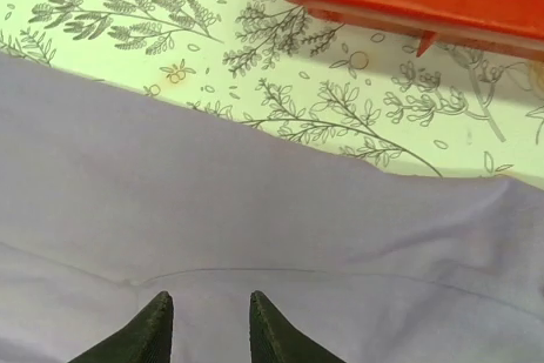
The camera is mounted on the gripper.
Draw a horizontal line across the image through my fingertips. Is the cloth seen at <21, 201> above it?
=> yes
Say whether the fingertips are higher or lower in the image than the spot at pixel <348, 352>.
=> higher
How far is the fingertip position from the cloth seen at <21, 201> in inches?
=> 6.9
